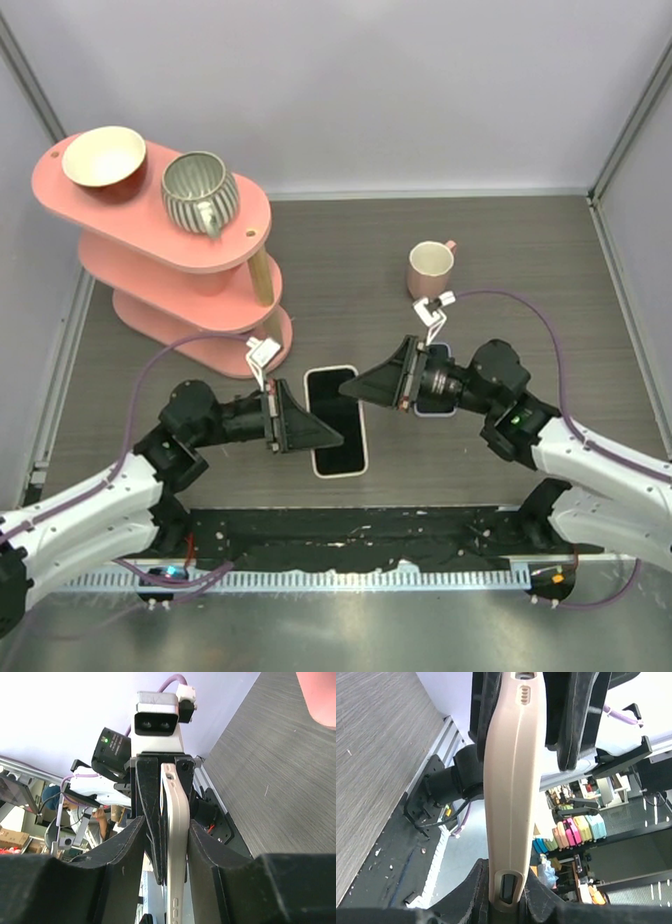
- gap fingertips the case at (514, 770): 100 mm
